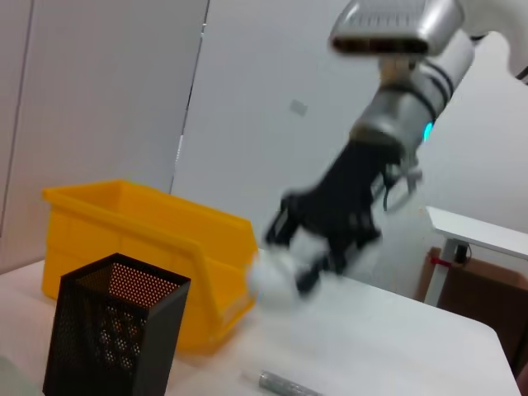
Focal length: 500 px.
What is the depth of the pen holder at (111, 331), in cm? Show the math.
True size ≈ 9.8 cm
Opposite edges: (54, 319), (177, 341)
Size in the image = sqrt((177 - 54)^2 + (341 - 319)^2) = 125 px
Distance = focal length * true size / size in the image = 500 * 9.8 / 125 = 39.2 cm
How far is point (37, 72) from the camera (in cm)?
56.4
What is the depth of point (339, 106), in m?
0.84
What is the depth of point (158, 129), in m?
0.85
